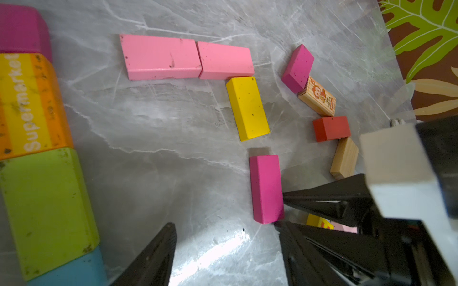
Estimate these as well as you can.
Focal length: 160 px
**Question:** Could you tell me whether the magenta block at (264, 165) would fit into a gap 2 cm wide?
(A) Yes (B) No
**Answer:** (B) No

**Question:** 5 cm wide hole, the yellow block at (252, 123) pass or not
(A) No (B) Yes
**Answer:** (B) Yes

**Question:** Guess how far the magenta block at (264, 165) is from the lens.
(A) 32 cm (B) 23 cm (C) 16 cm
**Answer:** (C) 16 cm

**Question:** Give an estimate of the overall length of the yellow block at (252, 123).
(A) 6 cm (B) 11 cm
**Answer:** (A) 6 cm

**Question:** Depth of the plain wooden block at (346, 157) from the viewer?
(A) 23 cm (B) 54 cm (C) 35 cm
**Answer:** (A) 23 cm

